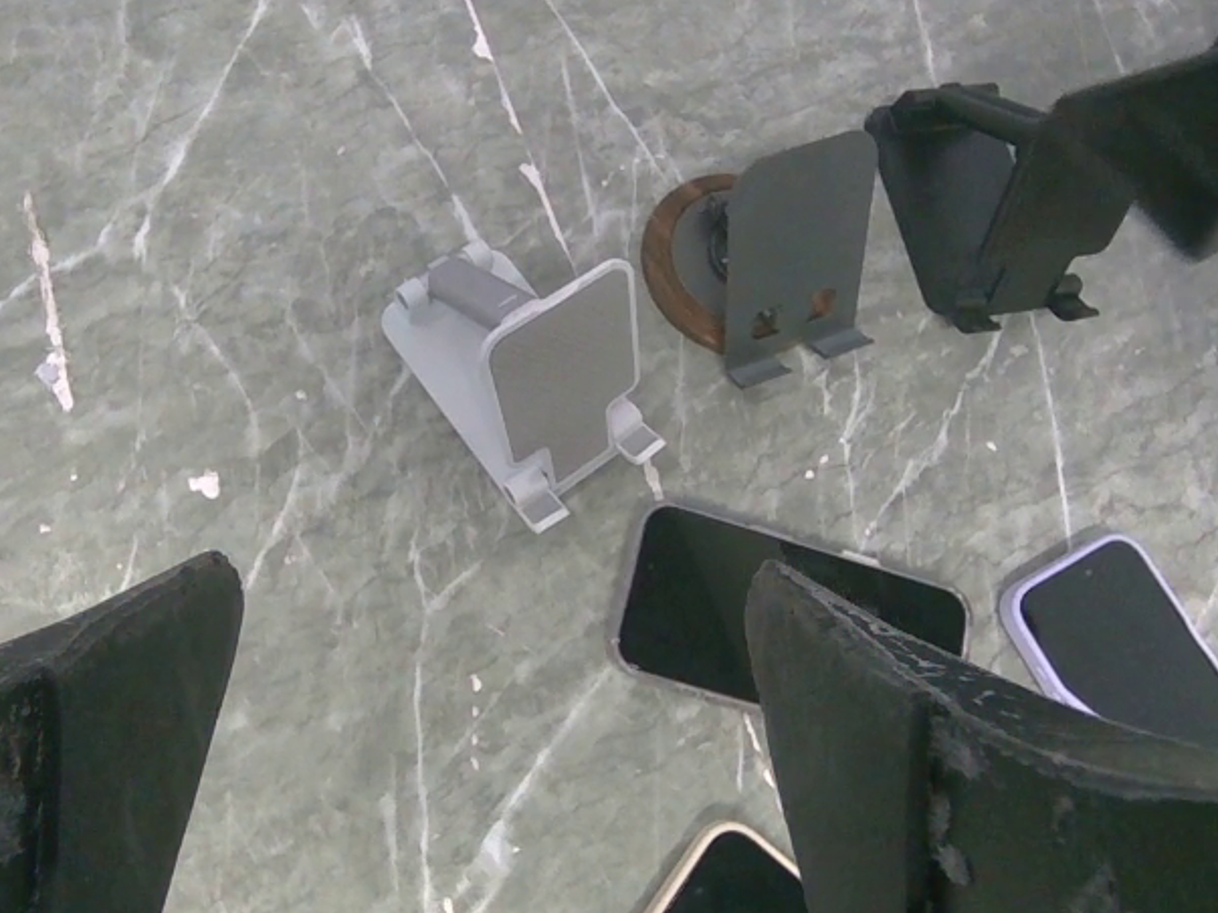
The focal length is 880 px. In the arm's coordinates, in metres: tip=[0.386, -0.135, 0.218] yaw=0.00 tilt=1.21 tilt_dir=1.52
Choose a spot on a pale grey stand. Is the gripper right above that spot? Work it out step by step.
Pale grey stand: pixel (524, 360)
Where the gripper would land: (444, 673)
Offset right in the picture ≈ 0.021 m
Offset up in the picture ≈ 0.098 m
Picture right, in the arm's axes = (cos(yaw), sin(yaw)) = (cos(0.00), sin(0.00)) = (1.000, 0.000)
Picture up, in the arm's axes = (-sin(yaw), cos(yaw)) = (0.000, 1.000)
Move = offset right × picture right + offset up × picture up = 0.021 × (1.000, 0.000) + 0.098 × (0.000, 1.000) = (0.021, 0.098) m
New position = tip + move = (0.386, -0.135) + (0.021, 0.098) = (0.407, -0.037) m
Length of the move = √(0.021² + 0.098²) = 0.100 m
Lined up (within 0.02 m)? 0.100 ≥ 0.02, so no
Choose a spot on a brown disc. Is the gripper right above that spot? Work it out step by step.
Brown disc: pixel (689, 316)
Where the gripper would land: (444, 673)
Offset right in the picture ≈ 0.105 m
Offset up in the picture ≈ 0.160 m
Picture right, in the arm's axes = (cos(yaw), sin(yaw)) = (cos(0.00), sin(0.00)) = (1.000, 0.000)
Picture up, in the arm's axes = (-sin(yaw), cos(yaw)) = (0.000, 1.000)
Move = offset right × picture right + offset up × picture up = 0.105 × (1.000, 0.000) + 0.160 × (0.000, 1.000) = (0.105, 0.160) m
New position = tip + move = (0.386, -0.135) + (0.105, 0.160) = (0.491, 0.025) m
Length of the move = √(0.105² + 0.160²) = 0.191 m
Lined up (within 0.02 m)? 0.191 ≥ 0.02, so no
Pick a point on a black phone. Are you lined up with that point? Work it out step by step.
Black phone: pixel (679, 639)
Where the gripper would land: (444, 673)
Offset right in the picture ≈ 0.094 m
Offset up in the picture ≈ 0.015 m
Picture right, in the arm's axes = (cos(yaw), sin(yaw)) = (cos(0.00), sin(0.00)) = (1.000, 0.000)
Picture up, in the arm's axes = (-sin(yaw), cos(yaw)) = (0.000, 1.000)
Move = offset right × picture right + offset up × picture up = 0.094 × (1.000, 0.000) + 0.015 × (0.000, 1.000) = (0.094, 0.015) m
New position = tip + move = (0.386, -0.135) + (0.094, 0.015) = (0.480, -0.120) m
Length of the move = √(0.094² + 0.015²) = 0.095 m
Lined up (within 0.02 m)? 0.095 ≥ 0.02, so no
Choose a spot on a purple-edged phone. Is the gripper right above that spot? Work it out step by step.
Purple-edged phone: pixel (1113, 649)
Where the gripper would land: (444, 673)
Offset right in the picture ≈ 0.288 m
Offset up in the picture ≈ 0.014 m
Picture right, in the arm's axes = (cos(yaw), sin(yaw)) = (cos(0.00), sin(0.00)) = (1.000, 0.000)
Picture up, in the arm's axes = (-sin(yaw), cos(yaw)) = (0.000, 1.000)
Move = offset right × picture right + offset up × picture up = 0.288 × (1.000, 0.000) + 0.014 × (0.000, 1.000) = (0.288, 0.014) m
New position = tip + move = (0.386, -0.135) + (0.288, 0.014) = (0.674, -0.121) m
Length of the move = √(0.288² + 0.014²) = 0.288 m
Lined up (within 0.02 m)? 0.288 ≥ 0.02, so no
